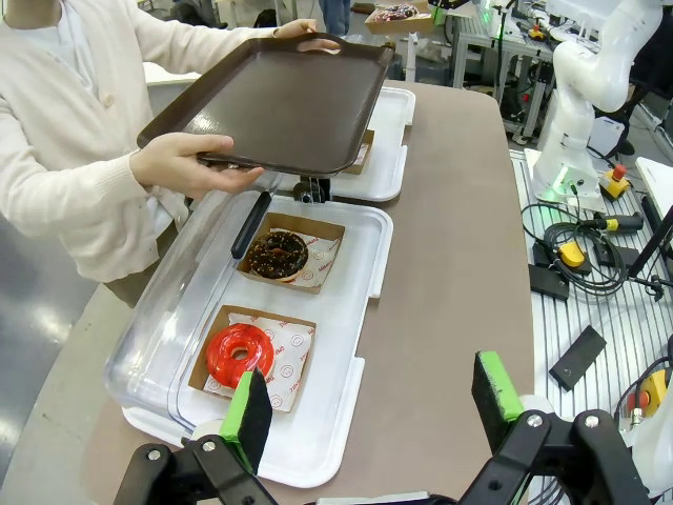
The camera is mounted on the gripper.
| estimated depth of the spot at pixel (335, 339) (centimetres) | 50.4 |
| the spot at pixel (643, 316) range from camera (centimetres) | 68.0 |
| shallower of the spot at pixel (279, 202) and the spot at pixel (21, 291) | spot at pixel (279, 202) |
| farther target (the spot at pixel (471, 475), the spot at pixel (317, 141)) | spot at pixel (317, 141) |
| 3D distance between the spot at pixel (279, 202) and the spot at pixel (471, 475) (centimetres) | 52.1 |
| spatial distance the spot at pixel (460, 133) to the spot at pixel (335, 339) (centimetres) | 60.0 |
